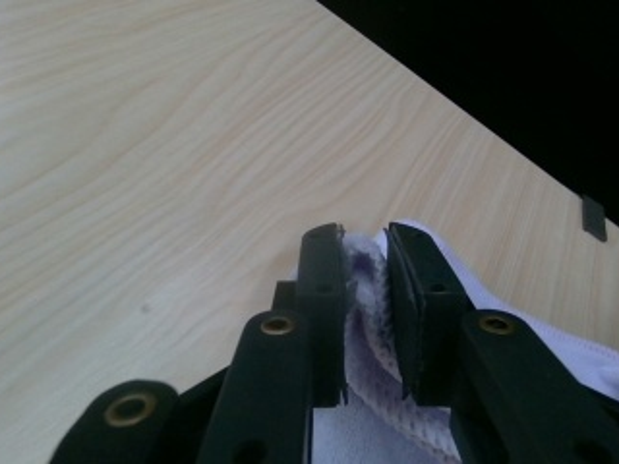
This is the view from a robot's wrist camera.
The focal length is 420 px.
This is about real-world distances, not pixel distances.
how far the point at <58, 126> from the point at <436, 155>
0.233 meters.

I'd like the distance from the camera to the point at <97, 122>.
0.207 meters.

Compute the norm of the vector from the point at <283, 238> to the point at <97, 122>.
0.107 meters.

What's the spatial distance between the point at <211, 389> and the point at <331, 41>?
0.326 meters.

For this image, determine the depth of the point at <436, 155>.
0.300 meters.

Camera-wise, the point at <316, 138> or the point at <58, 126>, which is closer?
The point at <58, 126>.

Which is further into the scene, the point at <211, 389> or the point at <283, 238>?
The point at <283, 238>.

